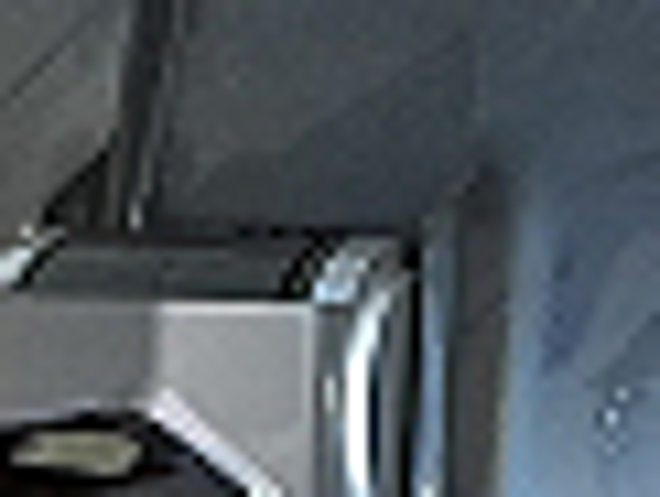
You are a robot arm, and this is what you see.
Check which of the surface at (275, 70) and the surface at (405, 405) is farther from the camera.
The surface at (275, 70).
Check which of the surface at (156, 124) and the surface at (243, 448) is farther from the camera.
The surface at (156, 124).
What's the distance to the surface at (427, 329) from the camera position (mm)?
419mm.
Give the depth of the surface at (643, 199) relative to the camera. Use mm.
407mm.
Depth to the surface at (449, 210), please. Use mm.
445mm.
